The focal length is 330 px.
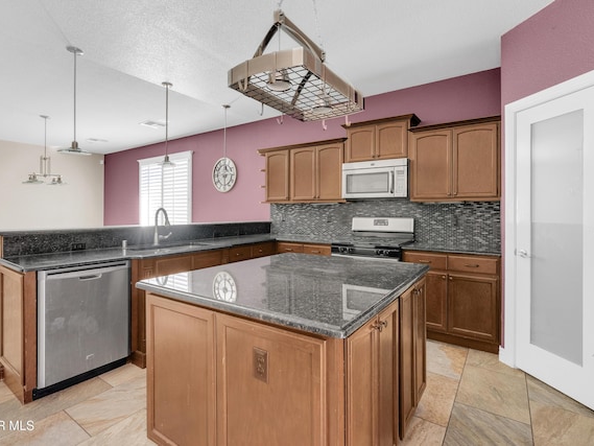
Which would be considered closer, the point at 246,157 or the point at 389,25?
the point at 389,25

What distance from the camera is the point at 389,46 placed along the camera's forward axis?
3130mm

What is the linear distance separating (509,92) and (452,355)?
242 centimetres

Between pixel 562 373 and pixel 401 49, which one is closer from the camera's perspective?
pixel 562 373

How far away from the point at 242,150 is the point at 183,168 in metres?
1.72

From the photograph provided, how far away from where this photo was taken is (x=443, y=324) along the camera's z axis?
10.8 feet

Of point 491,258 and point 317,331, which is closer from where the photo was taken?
point 317,331

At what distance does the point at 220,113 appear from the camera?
17.4 ft

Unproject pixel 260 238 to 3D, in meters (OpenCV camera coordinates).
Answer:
(-0.52, 0.22, 4.61)

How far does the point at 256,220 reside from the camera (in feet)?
18.3

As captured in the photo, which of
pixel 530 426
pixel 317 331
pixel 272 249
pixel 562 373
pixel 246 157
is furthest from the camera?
pixel 246 157

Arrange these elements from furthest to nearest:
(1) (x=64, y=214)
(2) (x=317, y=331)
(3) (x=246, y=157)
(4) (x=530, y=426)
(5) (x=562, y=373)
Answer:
(1) (x=64, y=214), (3) (x=246, y=157), (5) (x=562, y=373), (4) (x=530, y=426), (2) (x=317, y=331)

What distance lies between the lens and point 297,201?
4680mm

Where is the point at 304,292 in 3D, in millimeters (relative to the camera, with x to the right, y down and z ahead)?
(31, 306, 1438)

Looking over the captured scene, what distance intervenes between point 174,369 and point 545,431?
219 cm

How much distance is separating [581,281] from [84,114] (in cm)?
657

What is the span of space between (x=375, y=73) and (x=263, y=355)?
3.45 m

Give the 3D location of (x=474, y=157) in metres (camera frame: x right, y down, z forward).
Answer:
(1.77, -0.66, 3.30)

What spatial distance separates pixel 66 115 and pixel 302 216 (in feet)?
13.8

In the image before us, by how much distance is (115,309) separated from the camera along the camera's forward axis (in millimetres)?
2709

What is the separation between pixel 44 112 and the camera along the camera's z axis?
518cm

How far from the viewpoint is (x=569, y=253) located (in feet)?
7.87

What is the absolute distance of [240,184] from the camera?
5.90 metres
